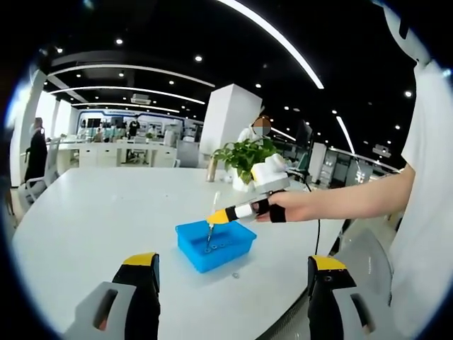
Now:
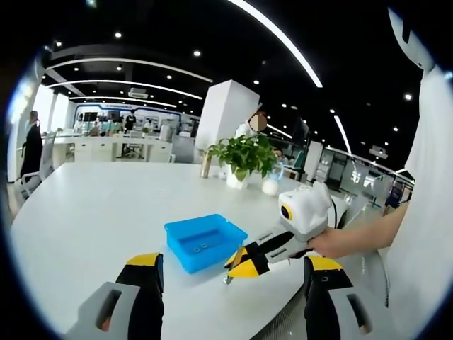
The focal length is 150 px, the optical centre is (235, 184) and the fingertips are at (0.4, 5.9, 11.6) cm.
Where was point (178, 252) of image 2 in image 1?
[189, 253]
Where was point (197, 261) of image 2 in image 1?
[207, 261]
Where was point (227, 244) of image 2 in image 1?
[237, 245]
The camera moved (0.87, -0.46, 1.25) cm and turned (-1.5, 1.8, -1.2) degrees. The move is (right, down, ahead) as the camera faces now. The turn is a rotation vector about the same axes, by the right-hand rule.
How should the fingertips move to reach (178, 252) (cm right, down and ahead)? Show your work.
Match in image 1: (189, 253)
Lens distortion: too large to triangulate
Depth ≈ 26.9 cm
Right of the camera ≈ -11.7 cm
Down from the camera ≈ 14.0 cm
Offset = (right, down, depth) - fingertips = (-11.7, 14.0, 26.9) - (0.4, 5.9, 11.6) = (-12.1, 8.1, 15.3) cm
If I closed now, would that point be between the fingertips? no
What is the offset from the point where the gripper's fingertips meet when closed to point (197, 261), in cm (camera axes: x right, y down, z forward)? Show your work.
Match in image 1: (207, 261)
Lens distortion: too large to triangulate
Depth ≈ 25.2 cm
Right of the camera ≈ -7.3 cm
Down from the camera ≈ 14.8 cm
Offset = (right, down, depth) - fingertips = (-7.3, 14.8, 25.2) - (0.4, 5.9, 11.6) = (-7.7, 8.9, 13.6) cm
If I closed now, would that point be between the fingertips? no
